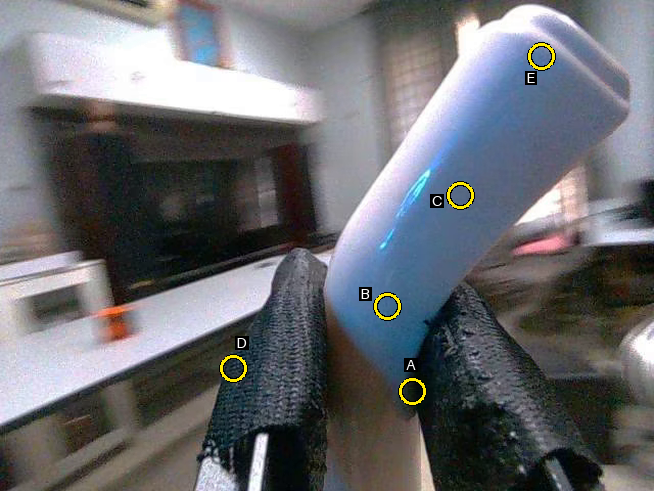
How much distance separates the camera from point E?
6.2 centimetres
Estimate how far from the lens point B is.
7.0 centimetres
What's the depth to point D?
6.4 centimetres
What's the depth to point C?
6.6 centimetres
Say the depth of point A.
7.5 centimetres
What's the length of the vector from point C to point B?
2.2 centimetres
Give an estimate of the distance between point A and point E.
5.9 centimetres
